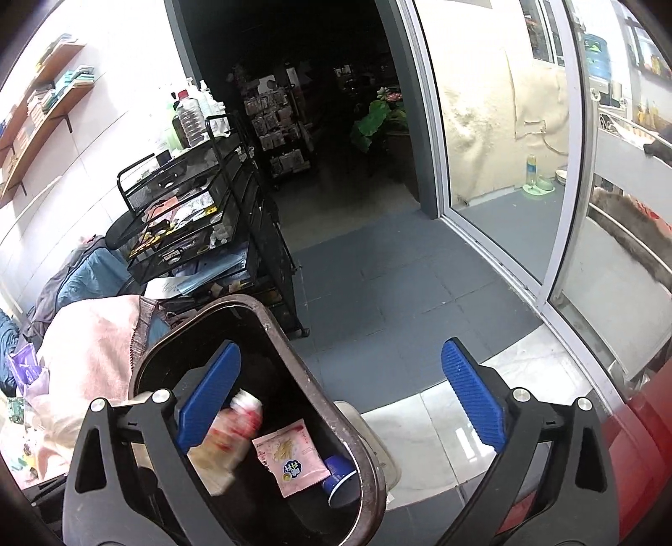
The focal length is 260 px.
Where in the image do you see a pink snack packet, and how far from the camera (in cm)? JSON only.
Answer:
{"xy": [290, 456], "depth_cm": 32.3}

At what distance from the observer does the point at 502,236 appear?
1.106 meters

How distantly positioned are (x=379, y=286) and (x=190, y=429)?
3.667 ft

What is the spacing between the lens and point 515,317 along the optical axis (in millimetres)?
820

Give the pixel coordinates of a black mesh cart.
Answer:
(201,227)

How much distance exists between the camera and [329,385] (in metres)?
0.839

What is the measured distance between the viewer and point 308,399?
0.573 ft

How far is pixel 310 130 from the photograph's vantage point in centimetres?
304.3

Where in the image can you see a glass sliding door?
(504, 168)

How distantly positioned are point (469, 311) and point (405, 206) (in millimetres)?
978

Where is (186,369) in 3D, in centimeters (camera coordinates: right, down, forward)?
(-20.7, 13.2, 28.4)

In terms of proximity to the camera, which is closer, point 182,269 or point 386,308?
point 182,269

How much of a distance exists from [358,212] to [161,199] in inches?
54.87

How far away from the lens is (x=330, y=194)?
87.42 inches

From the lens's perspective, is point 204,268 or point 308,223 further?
point 308,223

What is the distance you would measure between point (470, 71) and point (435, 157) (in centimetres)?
55.9

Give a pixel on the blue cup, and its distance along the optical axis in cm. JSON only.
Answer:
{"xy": [340, 479], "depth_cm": 28.4}

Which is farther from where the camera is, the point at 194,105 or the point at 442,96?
the point at 442,96

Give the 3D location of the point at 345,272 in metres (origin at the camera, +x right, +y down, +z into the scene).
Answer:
(0.021, 0.005, 1.304)

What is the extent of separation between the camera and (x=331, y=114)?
3.072 metres

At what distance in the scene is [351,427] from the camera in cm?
15.2
